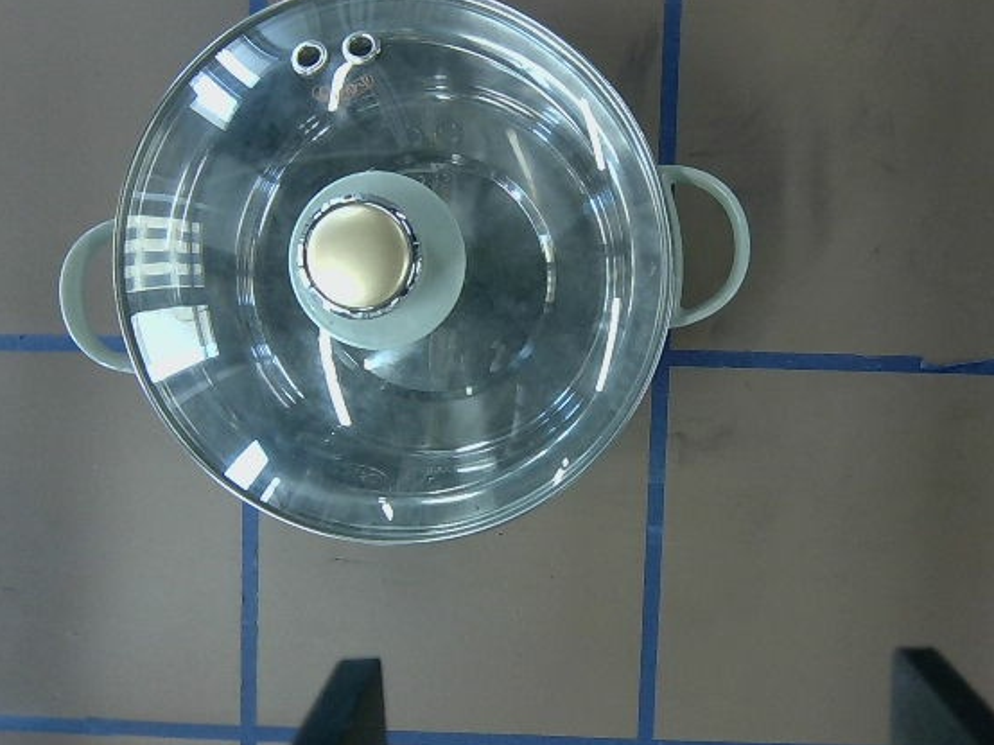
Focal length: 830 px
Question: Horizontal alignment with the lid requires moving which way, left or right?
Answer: Left

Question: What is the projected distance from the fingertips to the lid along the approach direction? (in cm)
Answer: 15 cm

